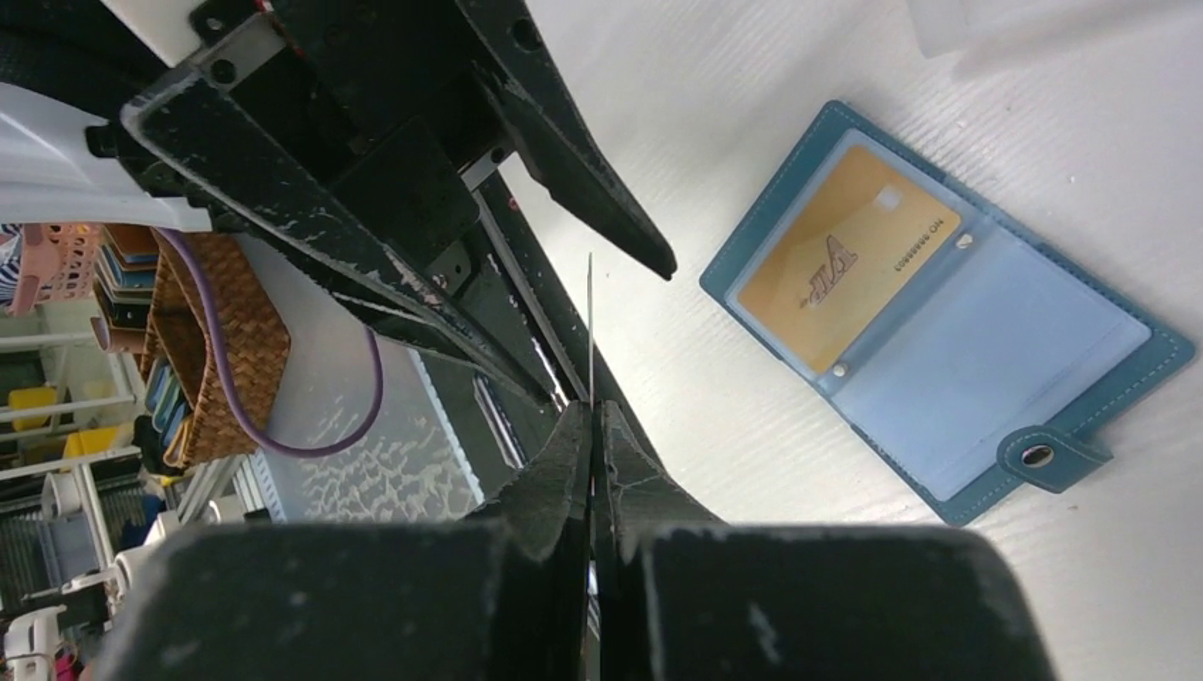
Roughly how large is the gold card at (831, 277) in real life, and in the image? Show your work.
Actual span ~ 8.5 cm
Opposite edges: (782, 342), (908, 180)
Apparent span = sqrt((908 - 782)**2 + (342 - 180)**2) = 205 px
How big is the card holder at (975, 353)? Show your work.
Actual span ~ 16.4 cm
Opposite edges: (754, 203), (1107, 459)
Apparent span = sqrt((1107 - 754)**2 + (459 - 203)**2) = 436 px
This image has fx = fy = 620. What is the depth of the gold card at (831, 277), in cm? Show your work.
Depth = focal length * actual span / apparent span = 620 * 8.5 / 205 = 25.7 cm
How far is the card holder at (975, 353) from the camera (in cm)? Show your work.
Depth = focal length * actual span / apparent span = 620 * 16.4 / 436 = 23.3 cm
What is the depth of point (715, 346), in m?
0.319
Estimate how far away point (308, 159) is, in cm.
18.3
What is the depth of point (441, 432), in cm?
48.1
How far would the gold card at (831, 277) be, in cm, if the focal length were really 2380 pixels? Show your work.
Depth = focal length * actual span / apparent span = 2380 * 8.5 / 205 = 98.7 cm
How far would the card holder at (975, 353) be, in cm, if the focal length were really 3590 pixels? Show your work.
Depth = focal length * actual span / apparent span = 3590 * 16.4 / 436 = 135.0 cm
